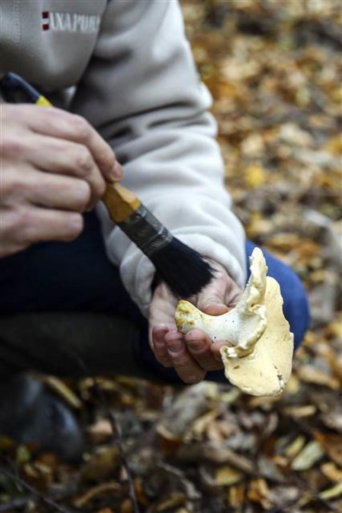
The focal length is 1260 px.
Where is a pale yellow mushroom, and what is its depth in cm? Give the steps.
Pixel: (250, 334)
Opposite edges: (250, 257), (268, 394)
Apparent size = √((268 − 250)² + (394 − 257)²) = 138 px
Physical size ≈ 9.0 cm
Depth = focal length × physical size / apparent size = 1260 × 9.0 / 138 = 82.2 cm
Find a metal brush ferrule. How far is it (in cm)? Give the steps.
Pixel: (145, 230)
Opposite edges: (128, 217), (164, 246)
Apparent size = √((164 − 128)² + (246 − 217)²) = 46 px
Physical size ≈ 3.5 cm
Depth = focal length × physical size / apparent size = 1260 × 3.5 / 46 = 95.9 cm
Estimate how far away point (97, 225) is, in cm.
111.3
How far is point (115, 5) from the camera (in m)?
1.03
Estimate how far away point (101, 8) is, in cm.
101.5
